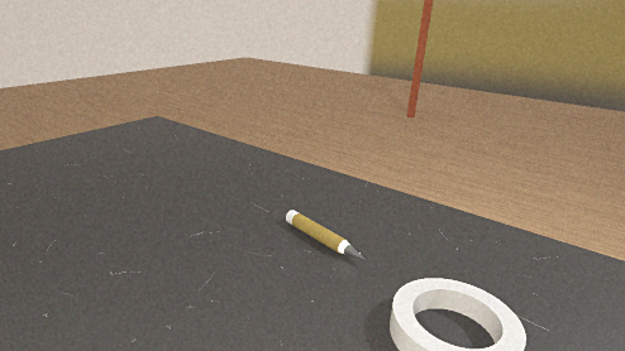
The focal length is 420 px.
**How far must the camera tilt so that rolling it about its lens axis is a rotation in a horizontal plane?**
67°

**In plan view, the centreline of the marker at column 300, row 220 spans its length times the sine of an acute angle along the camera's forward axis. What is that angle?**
46°

